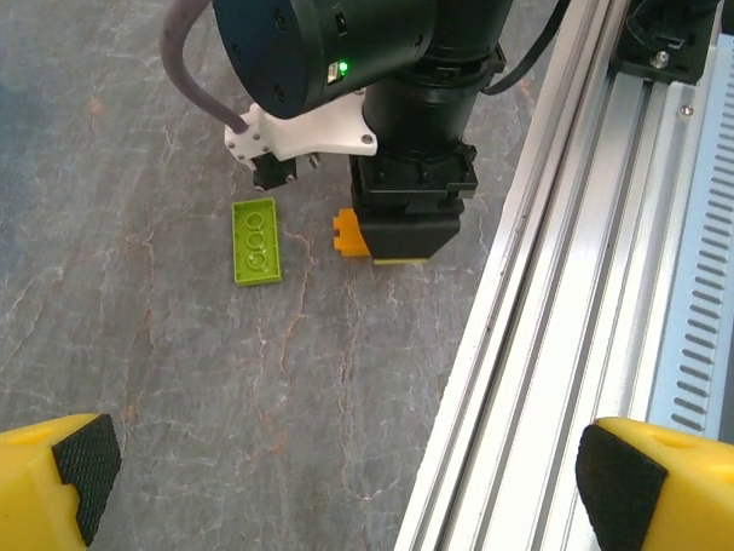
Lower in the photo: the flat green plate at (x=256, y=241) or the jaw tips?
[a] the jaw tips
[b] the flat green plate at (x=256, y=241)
a
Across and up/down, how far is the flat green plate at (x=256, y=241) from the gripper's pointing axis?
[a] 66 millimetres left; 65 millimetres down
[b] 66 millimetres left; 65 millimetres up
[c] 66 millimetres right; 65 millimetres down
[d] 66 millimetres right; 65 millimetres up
a
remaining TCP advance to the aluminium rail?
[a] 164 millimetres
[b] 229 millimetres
b
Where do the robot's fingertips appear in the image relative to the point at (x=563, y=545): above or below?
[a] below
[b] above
b
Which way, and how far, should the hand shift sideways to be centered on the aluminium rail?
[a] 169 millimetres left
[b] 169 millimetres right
b
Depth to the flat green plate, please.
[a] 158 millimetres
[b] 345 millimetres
b
